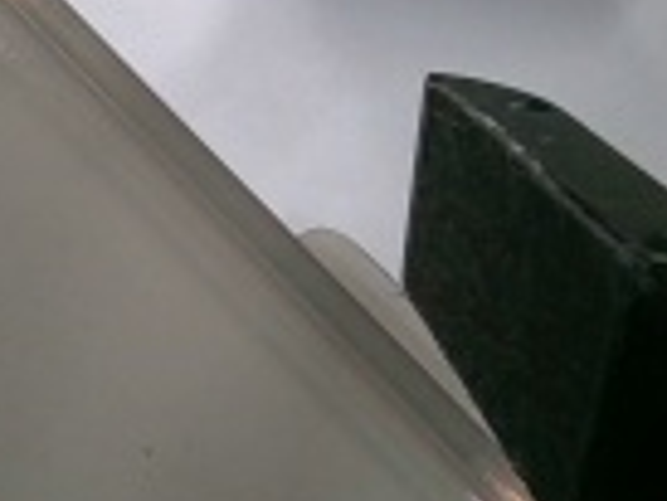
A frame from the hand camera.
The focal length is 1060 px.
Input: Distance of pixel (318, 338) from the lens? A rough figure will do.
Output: around 18 cm
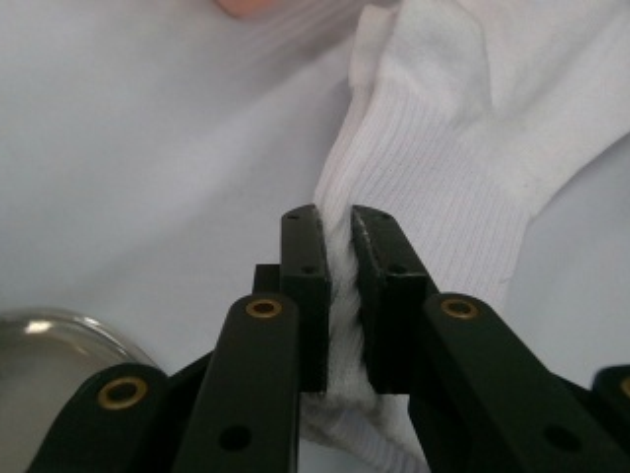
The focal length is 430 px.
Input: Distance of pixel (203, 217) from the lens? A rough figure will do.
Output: around 14 cm
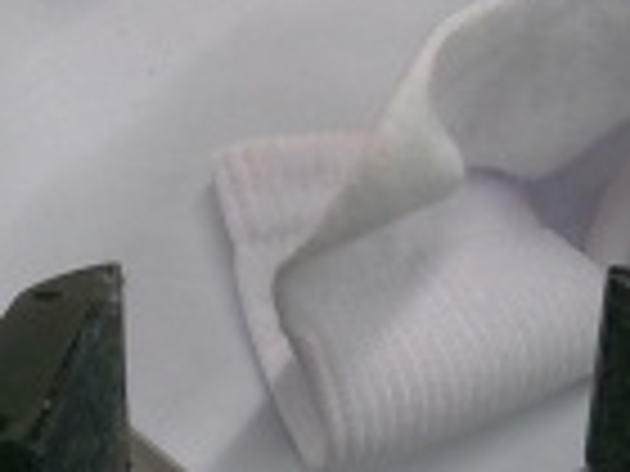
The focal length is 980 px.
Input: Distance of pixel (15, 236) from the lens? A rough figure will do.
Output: around 18 cm
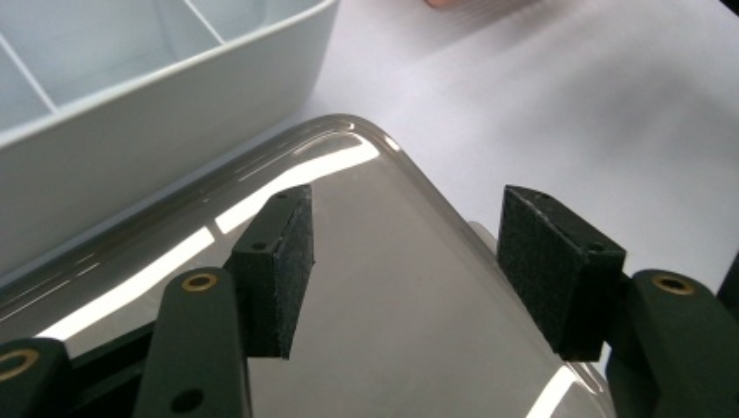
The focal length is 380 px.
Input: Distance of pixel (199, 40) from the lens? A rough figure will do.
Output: around 16 cm
